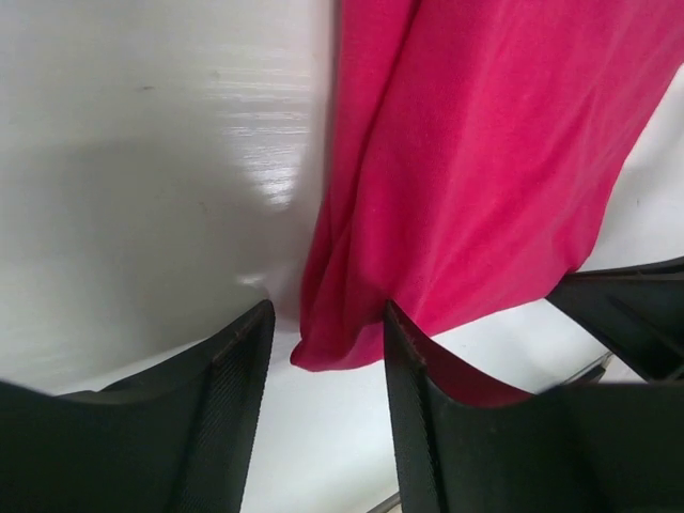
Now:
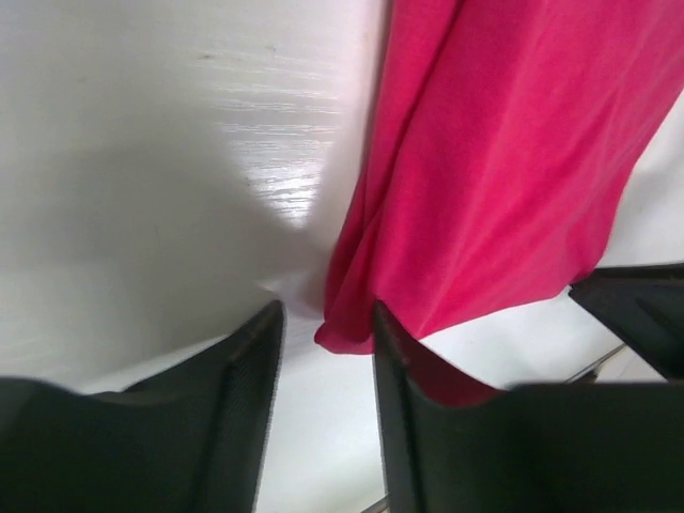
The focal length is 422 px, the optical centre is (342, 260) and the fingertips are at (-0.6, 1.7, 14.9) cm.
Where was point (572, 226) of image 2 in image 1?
[557, 228]
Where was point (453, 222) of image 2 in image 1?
[423, 234]
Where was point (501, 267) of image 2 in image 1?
[482, 275]
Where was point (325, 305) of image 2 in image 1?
[301, 320]
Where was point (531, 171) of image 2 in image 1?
[506, 177]
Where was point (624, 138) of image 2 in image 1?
[606, 138]
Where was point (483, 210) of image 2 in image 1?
[456, 219]
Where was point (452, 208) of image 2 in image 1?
[421, 220]
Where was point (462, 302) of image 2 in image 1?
[444, 311]
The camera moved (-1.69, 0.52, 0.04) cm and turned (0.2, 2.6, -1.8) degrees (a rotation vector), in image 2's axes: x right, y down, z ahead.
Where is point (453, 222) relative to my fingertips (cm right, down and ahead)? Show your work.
Match in image 1: (423, 234)
Lens distortion: small
With the camera's turn undone = (423, 234) rotated by (-0.2, -2.6, 1.8) degrees = (404, 238)
Disparity in x = 404 - 453 = -49 px
Pixels from centre = 404 - 342 = 62 px
Depth = (focal length * move right - pixels from centre * move ahead) / disparity = (422 * (-1.69) - 62 * 0.04) / (-49) = (-713.18 - 2.48) / (-49) = -715.66 / (-49) = 14.6 cm
Right of the camera = (x - centre x) * depth / focal length = (453 - 342) * 14.6 / 422 = 3.8 cm
Down from the camera = (y - centre y) * depth / focal length = (222 - 260) * 14.6 / 422 = -1.3 cm
From the fingertips = (right, down, depth) - fingertips = (3.8, -1.3, 14.6) - (-0.6, 1.7, 14.9) = (4.4, -3.0, -0.3) cm
Is that point where the fingertips would close? no
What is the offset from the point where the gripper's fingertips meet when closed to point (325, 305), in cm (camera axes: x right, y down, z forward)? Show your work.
Match in image 1: (301, 320)
Lens distortion: small
With the camera's turn undone = (301, 320) rotated by (-0.2, -2.6, 1.8) degrees = (280, 320)
Disparity in x = 280 - 325 = -45 px
Pixels from centre = 280 - 342 = -62 px
Depth = (focal length * move right - pixels from centre * move ahead) / disparity = (422 * (-1.69) - (-62) * 0.04) / (-45) = (-713.18 - (-2.48)) / (-45) = -710.7 / (-45) = 15.8 cm
Right of the camera = (x - centre x) * depth / focal length = (325 - 342) * 15.8 / 422 = -0.6 cm
Down from the camera = (y - centre y) * depth / focal length = (305 - 260) * 15.8 / 422 = 1.7 cm
From the fingertips = (right, down, depth) - fingertips = (-0.6, 1.7, 15.8) - (-0.6, 1.7, 14.9) = (0.0, 0.0, 0.9) cm
Is that point where the fingertips would close? maybe
